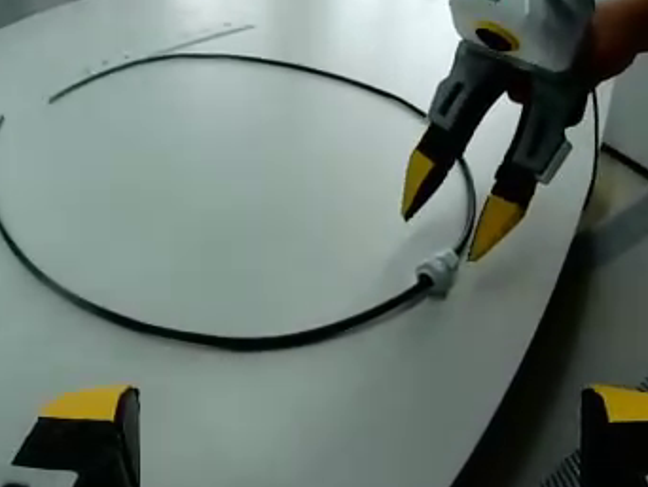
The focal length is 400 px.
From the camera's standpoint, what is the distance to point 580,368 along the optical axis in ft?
0.77

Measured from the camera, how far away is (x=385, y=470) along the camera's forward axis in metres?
0.18

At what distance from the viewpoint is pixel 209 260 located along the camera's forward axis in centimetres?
26.8

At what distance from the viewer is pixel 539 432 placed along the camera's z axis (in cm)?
20.3

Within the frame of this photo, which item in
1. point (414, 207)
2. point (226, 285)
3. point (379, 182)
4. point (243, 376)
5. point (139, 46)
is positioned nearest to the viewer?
point (243, 376)

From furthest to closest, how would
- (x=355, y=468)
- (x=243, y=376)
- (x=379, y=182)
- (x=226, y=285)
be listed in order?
(x=379, y=182) → (x=226, y=285) → (x=243, y=376) → (x=355, y=468)

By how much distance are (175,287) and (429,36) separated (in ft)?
2.19

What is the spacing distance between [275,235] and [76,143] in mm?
246

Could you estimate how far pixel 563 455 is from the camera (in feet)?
0.59

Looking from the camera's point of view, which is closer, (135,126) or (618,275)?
(618,275)

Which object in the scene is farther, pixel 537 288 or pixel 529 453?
pixel 537 288

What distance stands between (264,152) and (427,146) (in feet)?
0.52

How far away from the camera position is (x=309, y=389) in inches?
8.39

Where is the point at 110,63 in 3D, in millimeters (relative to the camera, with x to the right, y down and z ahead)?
(-315, -251, 479)

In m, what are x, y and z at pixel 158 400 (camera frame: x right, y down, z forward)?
(-0.092, 0.087, 0.197)

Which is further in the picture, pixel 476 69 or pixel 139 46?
pixel 139 46

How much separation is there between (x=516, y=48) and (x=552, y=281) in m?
0.19

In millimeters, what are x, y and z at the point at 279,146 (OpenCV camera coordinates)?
(-42, -89, 364)

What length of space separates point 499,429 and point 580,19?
0.24 m

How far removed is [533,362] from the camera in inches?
9.92

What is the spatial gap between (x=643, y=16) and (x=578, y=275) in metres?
0.23

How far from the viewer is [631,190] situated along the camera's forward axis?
5.823 feet

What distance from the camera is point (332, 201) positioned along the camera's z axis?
0.32 metres
